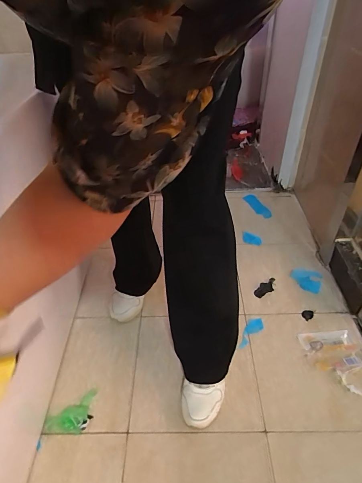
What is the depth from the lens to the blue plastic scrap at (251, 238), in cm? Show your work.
Edge pixels: (242, 237), (261, 241)
True size across the line of sight ≈ 7.4 cm
Size in pixels = √((261 − 242)² + (241 − 237)²) = 19 px
Focal length ≈ 310 px
Distance = focal length × true size ÷ size in pixels = 310 × 7.4 ÷ 19 = 120.7 cm
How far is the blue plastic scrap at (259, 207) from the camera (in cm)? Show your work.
Edge pixels: (246, 195), (269, 218)
True size across the line of sight ≈ 13.8 cm
Size in pixels = √((269 − 246)² + (218 − 195)²) = 33 px
Distance = focal length × true size ÷ size in pixels = 310 × 13.8 ÷ 33 = 129.6 cm
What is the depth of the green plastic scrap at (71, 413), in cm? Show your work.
Edge pixels: (43, 429), (95, 395)
True size across the line of sight ≈ 14.0 cm
Size in pixels = √((95 − 43)² + (429 − 395)²) = 62 px
Distance = focal length × true size ÷ size in pixels = 310 × 14.0 ÷ 62 = 70.0 cm
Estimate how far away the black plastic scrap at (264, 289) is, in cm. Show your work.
Edge pixels: (253, 292), (275, 280)
True size across the line of sight ≈ 7.8 cm
Size in pixels = √((275 − 253)² + (292 − 280)²) = 25 px
Distance = focal length × true size ÷ size in pixels = 310 × 7.8 ÷ 25 = 96.7 cm
